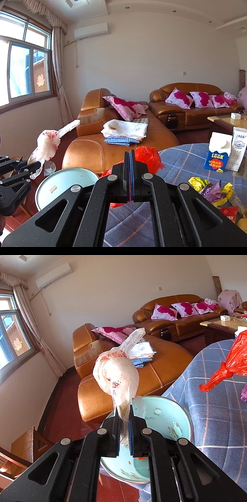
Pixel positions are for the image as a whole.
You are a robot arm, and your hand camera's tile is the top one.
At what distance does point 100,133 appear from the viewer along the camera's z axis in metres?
1.23

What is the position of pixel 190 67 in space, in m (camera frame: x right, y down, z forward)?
(1.687, -1.430, 2.379)

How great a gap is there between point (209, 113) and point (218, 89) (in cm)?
125.6

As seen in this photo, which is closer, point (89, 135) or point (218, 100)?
point (89, 135)

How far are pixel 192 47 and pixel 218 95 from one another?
1.43 meters

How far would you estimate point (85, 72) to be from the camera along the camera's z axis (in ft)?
8.04

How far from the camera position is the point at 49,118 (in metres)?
1.97

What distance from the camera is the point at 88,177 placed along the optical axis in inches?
14.62

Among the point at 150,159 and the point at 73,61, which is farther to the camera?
the point at 73,61

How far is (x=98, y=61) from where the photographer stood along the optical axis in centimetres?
238.5

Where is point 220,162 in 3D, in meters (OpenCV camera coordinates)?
(0.285, 0.116, 0.242)

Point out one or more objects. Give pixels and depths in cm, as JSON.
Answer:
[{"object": "red bag", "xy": [148, 155], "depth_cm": 13.7}]

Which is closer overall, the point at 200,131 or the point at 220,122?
the point at 220,122

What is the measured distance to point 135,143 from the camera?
923mm

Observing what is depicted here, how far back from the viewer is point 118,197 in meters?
0.07

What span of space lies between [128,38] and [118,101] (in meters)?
1.82

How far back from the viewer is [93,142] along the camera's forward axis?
1016 millimetres

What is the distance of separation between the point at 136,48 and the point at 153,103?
1368 millimetres
